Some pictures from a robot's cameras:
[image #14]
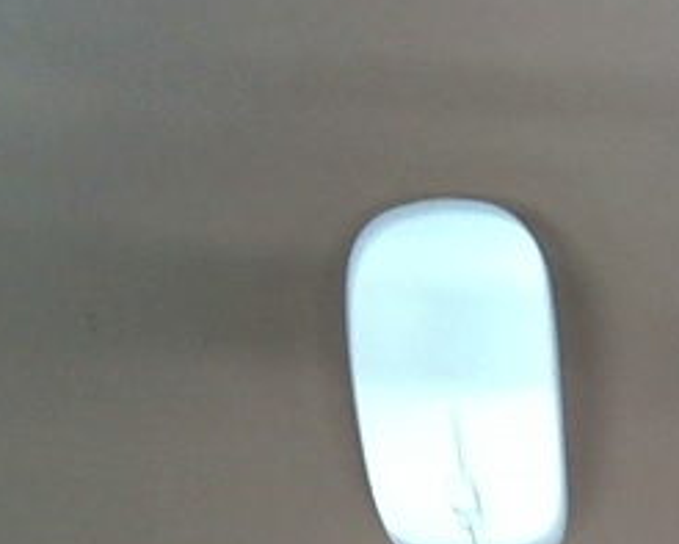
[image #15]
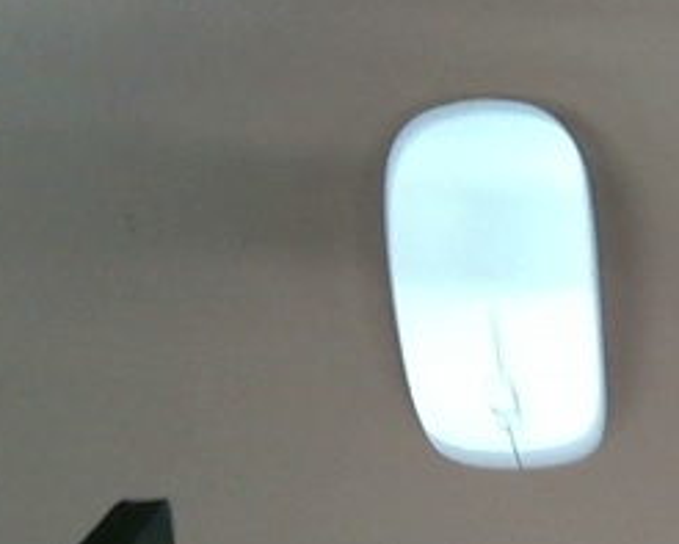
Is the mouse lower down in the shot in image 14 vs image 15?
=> yes
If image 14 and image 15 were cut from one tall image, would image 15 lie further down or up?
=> down
